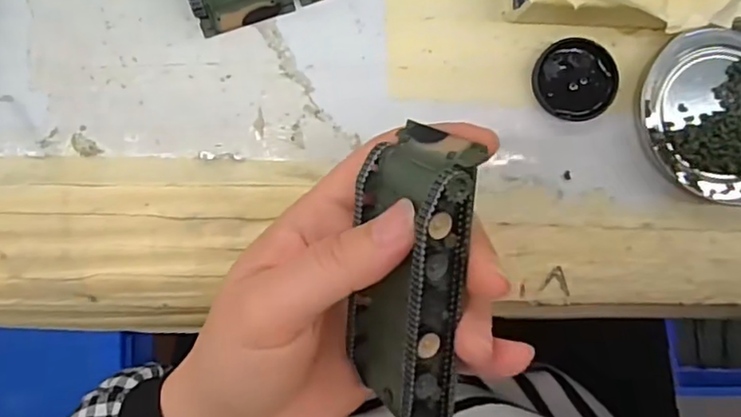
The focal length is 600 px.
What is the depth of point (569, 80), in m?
0.261
